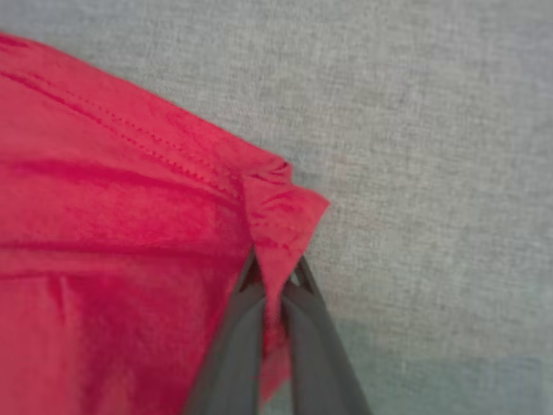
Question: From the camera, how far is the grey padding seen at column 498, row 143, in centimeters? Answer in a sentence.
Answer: The camera sees the grey padding seen at column 498, row 143 at a depth of 11.0 cm.

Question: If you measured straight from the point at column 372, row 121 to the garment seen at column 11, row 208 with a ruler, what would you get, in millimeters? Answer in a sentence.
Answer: The real-world distance between the point at column 372, row 121 and the garment seen at column 11, row 208 is approximately 125 mm.

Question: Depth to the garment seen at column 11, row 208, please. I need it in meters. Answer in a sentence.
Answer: The distance from the camera to the garment seen at column 11, row 208 is 0.101 m.

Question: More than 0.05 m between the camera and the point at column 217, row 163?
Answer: yes

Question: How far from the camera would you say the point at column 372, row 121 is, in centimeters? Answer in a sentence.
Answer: The point at column 372, row 121 lies at roughly 10.9 cm from the camera.

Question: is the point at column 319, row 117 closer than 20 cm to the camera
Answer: yes

